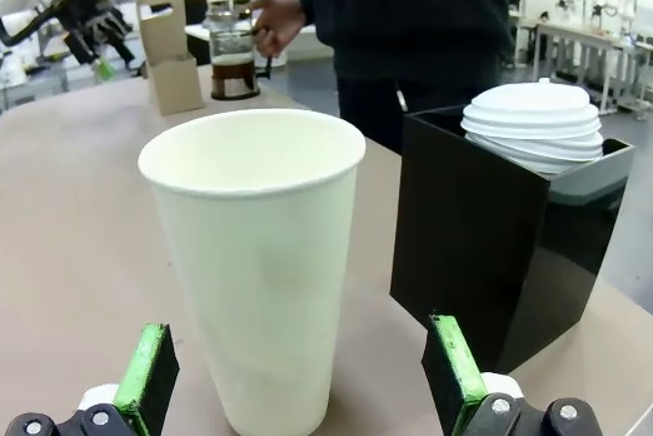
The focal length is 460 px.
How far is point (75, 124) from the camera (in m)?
0.796
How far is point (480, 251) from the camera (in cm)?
23.6
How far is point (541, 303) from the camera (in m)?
0.232
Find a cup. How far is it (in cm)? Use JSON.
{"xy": [253, 269], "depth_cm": 15.9}
